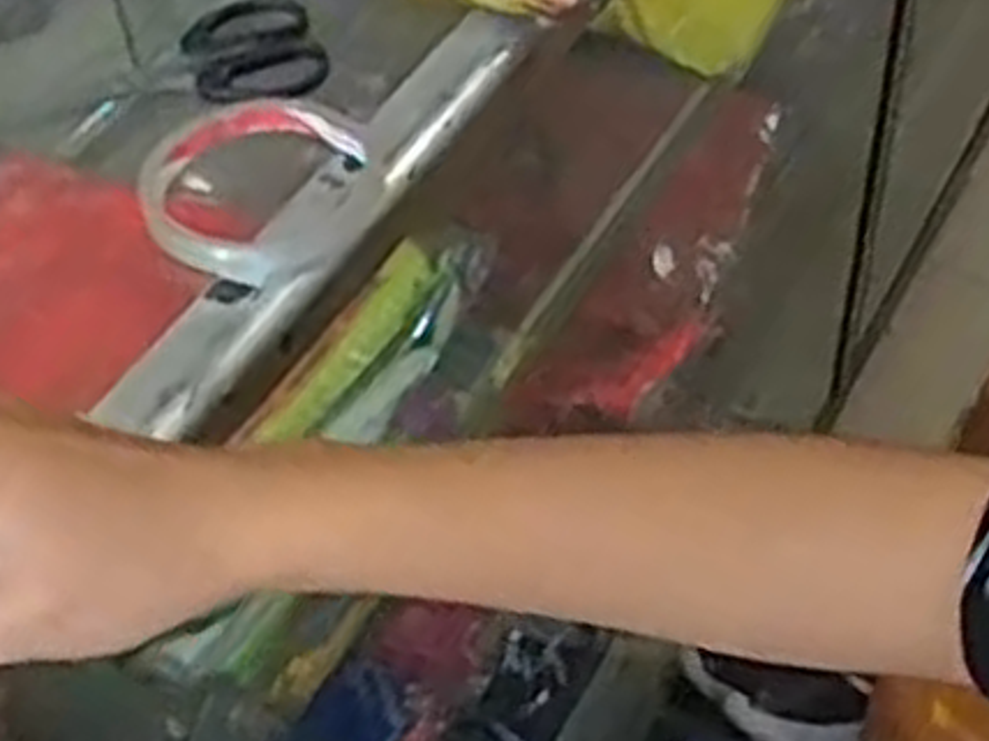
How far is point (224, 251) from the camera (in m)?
0.583
